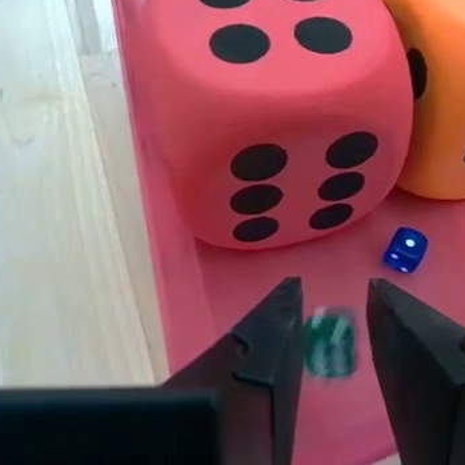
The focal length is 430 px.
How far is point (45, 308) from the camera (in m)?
0.16
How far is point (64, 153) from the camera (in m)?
0.20
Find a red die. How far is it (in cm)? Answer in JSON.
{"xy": [281, 99], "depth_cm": 11.5}
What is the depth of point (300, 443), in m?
0.14
